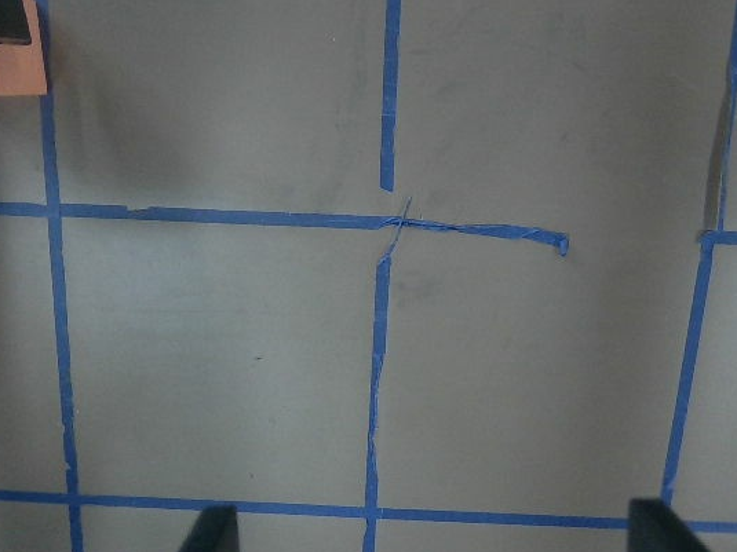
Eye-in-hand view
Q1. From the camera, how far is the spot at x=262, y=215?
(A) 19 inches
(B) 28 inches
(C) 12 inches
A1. A

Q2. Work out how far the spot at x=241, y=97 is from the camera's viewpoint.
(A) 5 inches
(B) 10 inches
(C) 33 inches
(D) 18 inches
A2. D

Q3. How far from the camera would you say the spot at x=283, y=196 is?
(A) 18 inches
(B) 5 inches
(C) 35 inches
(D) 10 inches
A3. A

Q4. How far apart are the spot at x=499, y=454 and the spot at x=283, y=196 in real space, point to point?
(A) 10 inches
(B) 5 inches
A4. A

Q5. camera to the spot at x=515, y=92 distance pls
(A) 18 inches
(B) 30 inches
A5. A

